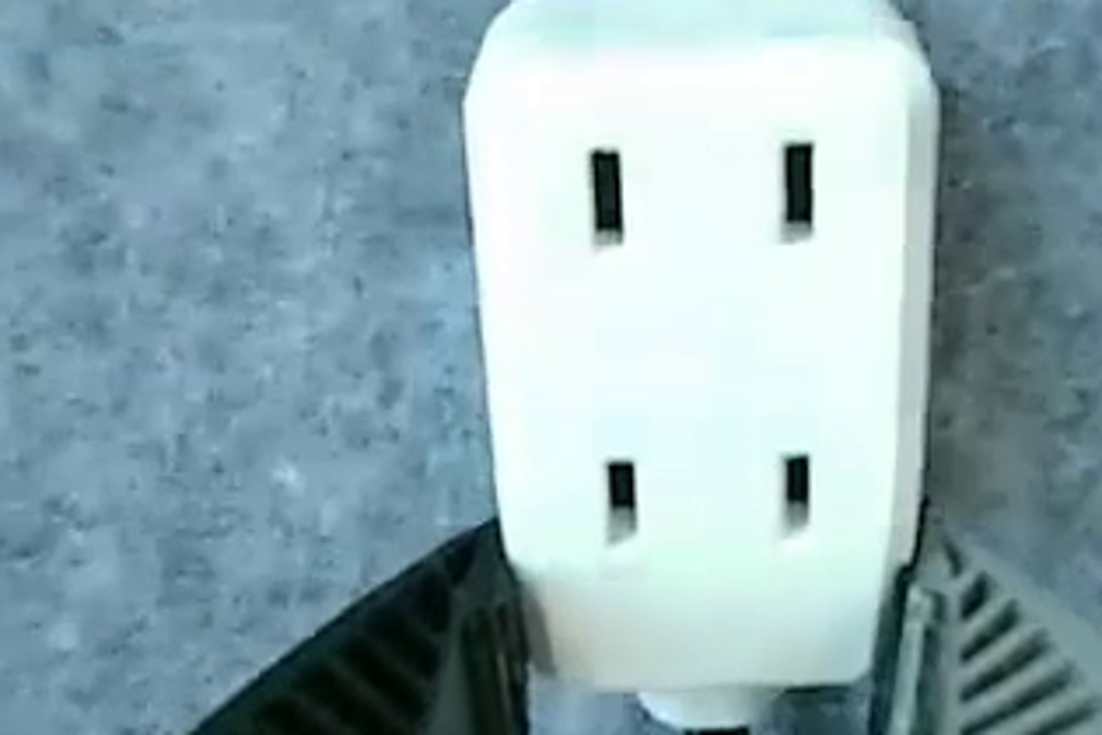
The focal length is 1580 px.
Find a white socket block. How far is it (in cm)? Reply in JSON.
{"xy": [701, 162], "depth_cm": 10.7}
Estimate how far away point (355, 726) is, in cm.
10.6
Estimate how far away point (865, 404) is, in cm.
11.4
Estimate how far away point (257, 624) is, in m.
0.143
